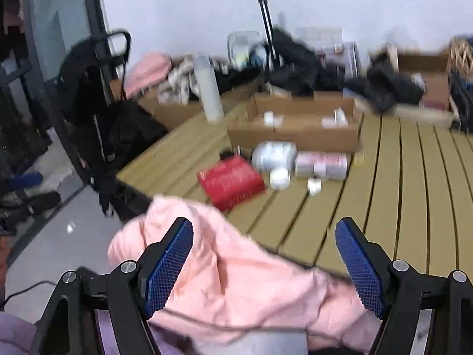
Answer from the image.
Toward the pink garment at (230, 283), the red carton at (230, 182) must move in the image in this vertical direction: down.
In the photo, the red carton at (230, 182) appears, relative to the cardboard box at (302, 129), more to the left.
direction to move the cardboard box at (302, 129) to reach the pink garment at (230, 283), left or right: left
